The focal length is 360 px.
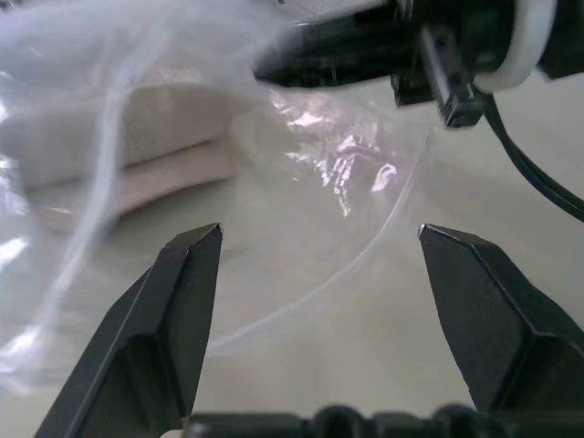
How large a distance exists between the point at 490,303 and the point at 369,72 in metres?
0.13

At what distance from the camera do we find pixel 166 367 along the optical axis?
6.4 cm

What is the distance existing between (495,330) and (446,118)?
0.09 meters

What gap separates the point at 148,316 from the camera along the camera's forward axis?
0.06 m

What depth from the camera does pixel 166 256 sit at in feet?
0.25

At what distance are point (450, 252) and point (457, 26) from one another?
0.329 ft

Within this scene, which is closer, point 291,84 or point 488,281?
point 488,281

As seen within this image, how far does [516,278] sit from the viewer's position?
0.227ft

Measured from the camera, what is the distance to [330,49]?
0.521ft

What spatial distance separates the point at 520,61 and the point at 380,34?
5.6cm

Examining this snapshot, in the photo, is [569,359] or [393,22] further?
[393,22]

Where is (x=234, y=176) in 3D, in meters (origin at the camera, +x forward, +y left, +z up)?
(0.249, 0.040, 0.030)

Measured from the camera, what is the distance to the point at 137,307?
6.4cm

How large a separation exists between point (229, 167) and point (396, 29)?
0.14 m

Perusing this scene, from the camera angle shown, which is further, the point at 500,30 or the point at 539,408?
the point at 500,30

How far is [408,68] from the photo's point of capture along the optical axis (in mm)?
162

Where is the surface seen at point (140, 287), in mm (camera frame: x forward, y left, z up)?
(68, 29, -13)

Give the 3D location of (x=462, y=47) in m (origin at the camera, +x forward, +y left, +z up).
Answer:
(0.139, -0.066, 0.067)

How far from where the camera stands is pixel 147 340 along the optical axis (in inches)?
2.40

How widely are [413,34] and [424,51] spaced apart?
13 millimetres

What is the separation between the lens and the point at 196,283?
76 millimetres
